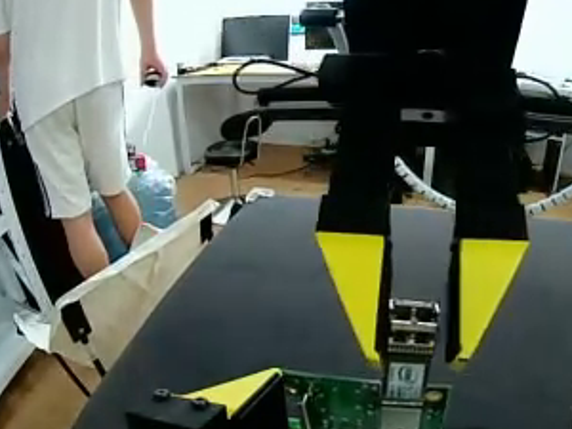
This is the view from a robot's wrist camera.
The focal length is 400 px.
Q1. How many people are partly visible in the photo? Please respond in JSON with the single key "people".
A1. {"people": 1}

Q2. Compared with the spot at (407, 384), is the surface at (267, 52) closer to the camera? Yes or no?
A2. No

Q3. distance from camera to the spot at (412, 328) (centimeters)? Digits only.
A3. 12.3

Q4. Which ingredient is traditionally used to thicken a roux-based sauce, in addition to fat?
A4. Flour

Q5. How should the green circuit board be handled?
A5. It should be held by its edges, with precautions taken against static discharge.

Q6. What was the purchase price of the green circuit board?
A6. The price of the circuit board cannot be determined from the photo.

